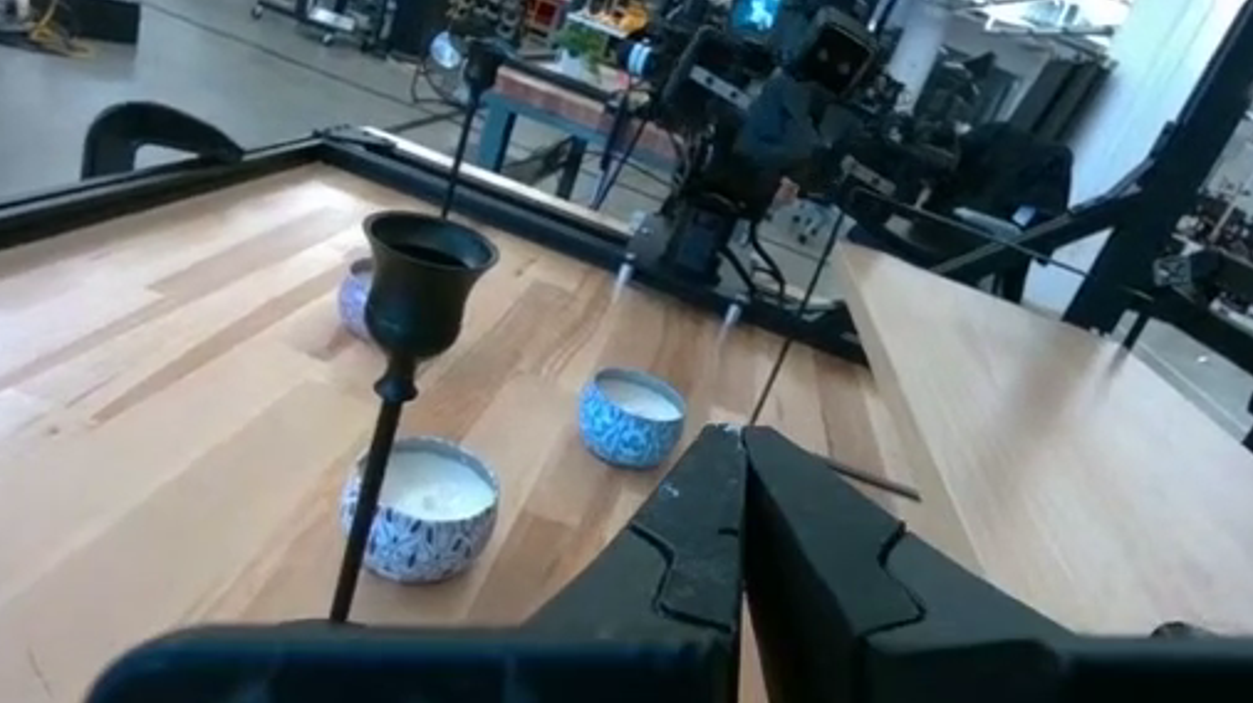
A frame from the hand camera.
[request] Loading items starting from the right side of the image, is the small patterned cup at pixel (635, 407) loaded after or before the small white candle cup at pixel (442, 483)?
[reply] before
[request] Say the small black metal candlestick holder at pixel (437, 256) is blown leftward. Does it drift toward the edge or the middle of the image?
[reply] the edge
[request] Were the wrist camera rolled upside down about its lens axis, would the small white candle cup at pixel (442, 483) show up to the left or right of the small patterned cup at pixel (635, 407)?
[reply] right
